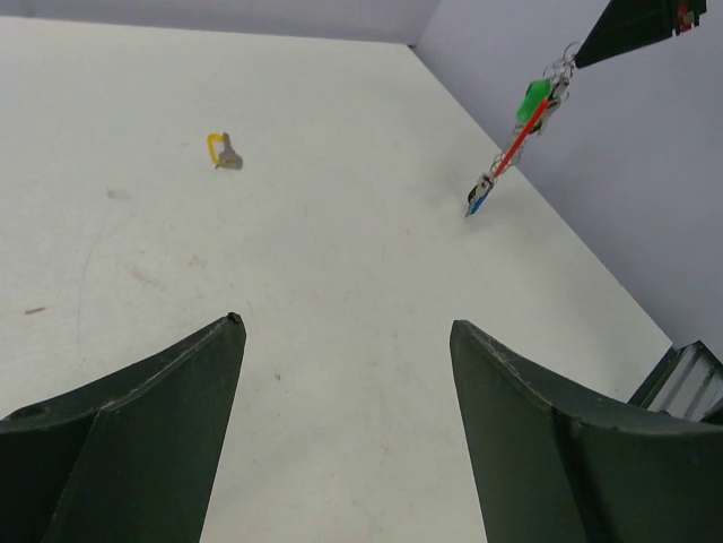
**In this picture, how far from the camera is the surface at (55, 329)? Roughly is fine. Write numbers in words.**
Thirty-two centimetres

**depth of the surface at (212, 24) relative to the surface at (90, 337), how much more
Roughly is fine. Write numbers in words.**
Twenty-nine centimetres

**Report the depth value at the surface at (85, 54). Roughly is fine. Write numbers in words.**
Forty-eight centimetres

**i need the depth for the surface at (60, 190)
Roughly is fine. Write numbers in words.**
Thirty-eight centimetres

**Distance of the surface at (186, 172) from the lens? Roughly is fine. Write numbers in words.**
Forty-five centimetres

